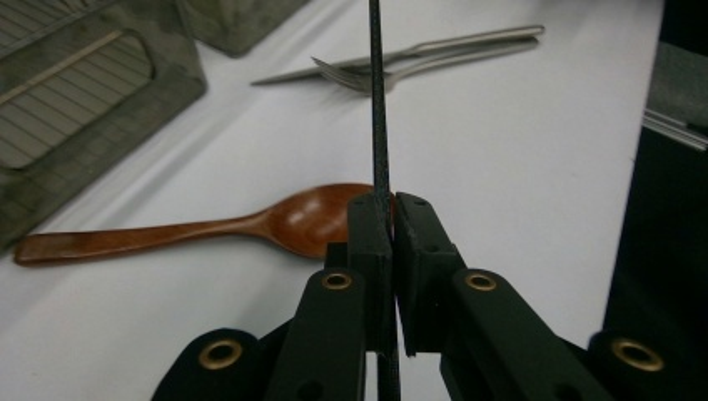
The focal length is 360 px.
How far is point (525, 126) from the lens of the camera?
0.241 metres

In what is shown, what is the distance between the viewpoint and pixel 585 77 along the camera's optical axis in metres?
0.272

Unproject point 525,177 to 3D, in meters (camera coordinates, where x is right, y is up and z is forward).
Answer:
(0.105, 0.013, 0.219)

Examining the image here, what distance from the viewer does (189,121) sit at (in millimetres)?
226

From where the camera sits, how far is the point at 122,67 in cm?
24.4

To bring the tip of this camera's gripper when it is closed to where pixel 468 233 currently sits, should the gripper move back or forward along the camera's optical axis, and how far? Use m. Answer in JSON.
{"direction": "forward", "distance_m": 0.084}

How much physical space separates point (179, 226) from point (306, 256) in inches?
2.58

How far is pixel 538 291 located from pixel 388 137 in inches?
4.76

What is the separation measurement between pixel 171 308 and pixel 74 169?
0.089m

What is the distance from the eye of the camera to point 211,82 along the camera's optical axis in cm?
24.6

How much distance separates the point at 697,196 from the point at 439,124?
26.1cm

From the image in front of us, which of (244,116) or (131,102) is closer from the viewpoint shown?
(131,102)

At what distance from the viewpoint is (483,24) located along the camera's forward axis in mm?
300

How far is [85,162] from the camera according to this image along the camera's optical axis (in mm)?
186

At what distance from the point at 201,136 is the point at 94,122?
0.055 metres

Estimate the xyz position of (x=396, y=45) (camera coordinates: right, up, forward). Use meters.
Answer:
(0.034, 0.118, 0.278)

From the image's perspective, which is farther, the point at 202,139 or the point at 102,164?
the point at 202,139

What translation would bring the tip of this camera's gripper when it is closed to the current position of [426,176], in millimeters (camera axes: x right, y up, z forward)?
(33, 21, 103)

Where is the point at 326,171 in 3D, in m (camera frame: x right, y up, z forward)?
(-0.015, 0.017, 0.213)

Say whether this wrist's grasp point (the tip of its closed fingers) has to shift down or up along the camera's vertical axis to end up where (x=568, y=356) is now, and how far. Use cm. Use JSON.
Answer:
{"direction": "down", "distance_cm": 1.6}

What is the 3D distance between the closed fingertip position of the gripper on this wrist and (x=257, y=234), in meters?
0.088

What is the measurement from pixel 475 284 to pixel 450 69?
9.10 inches

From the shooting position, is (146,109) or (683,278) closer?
(146,109)

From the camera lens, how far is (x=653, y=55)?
0.291m

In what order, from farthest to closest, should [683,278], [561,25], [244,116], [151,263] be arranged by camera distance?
[561,25] > [683,278] > [244,116] > [151,263]

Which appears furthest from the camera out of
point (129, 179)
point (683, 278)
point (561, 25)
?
point (561, 25)

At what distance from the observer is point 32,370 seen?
150 millimetres
